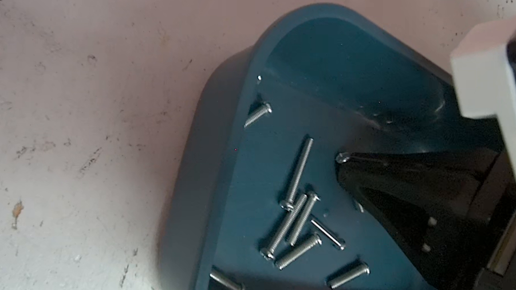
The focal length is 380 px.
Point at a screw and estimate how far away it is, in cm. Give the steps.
Position in the image: (311, 241)
Opposite edges: (276, 265), (319, 236)
Apparent size = √((319 − 276)² + (265 − 236)²) = 52 px
Actual size ≈ 3.3 cm
Distance = focal length × actual size ÷ apparent size = 380 × 3.3 ÷ 52 = 24.1 cm
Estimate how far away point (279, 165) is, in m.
0.23
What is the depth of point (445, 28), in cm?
31.5
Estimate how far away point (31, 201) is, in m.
0.17
